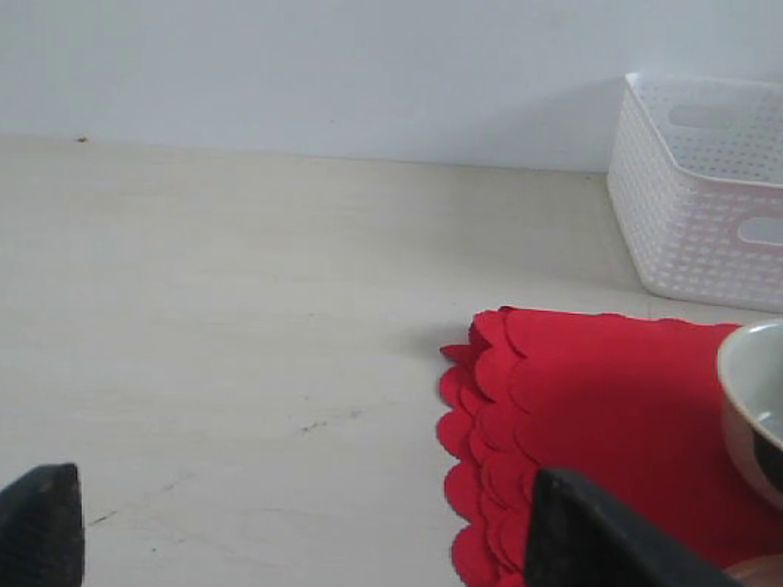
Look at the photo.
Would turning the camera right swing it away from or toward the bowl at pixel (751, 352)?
toward
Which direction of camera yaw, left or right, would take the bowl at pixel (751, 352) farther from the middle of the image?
left
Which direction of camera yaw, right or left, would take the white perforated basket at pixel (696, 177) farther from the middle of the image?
left
